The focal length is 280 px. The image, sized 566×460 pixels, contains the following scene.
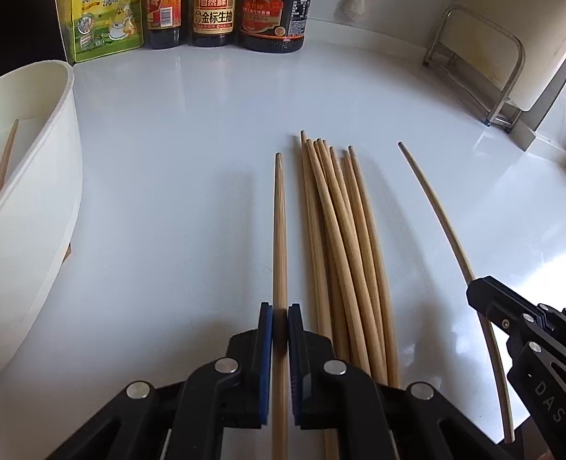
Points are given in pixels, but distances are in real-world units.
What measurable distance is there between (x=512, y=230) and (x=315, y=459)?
26.8 cm

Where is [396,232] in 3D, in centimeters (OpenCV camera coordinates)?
(7.9, 0.2, 18.7)

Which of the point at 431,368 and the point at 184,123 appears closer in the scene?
the point at 431,368

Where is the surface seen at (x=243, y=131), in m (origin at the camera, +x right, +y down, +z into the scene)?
(-0.033, -0.084, 0.227)

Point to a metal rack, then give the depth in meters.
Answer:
(483, 66), 0.326 meters

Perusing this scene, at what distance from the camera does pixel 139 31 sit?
1.049 feet

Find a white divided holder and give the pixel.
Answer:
[50, 190]

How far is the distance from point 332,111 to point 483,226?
185 millimetres

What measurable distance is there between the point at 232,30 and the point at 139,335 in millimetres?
411

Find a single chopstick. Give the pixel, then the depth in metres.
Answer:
(279, 218), 0.162 metres

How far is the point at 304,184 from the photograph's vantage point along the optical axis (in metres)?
0.198

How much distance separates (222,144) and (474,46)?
0.475 metres

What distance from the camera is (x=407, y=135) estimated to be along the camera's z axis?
0.267 meters

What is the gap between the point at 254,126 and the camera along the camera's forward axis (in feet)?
0.764

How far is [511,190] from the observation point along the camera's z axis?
25.8cm

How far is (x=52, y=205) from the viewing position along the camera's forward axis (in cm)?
10.6

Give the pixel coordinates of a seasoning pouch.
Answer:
(108, 10)

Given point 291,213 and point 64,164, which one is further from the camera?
point 291,213

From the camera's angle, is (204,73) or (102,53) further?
(102,53)

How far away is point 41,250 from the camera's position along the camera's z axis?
3.95 inches

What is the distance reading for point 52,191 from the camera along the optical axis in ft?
0.340
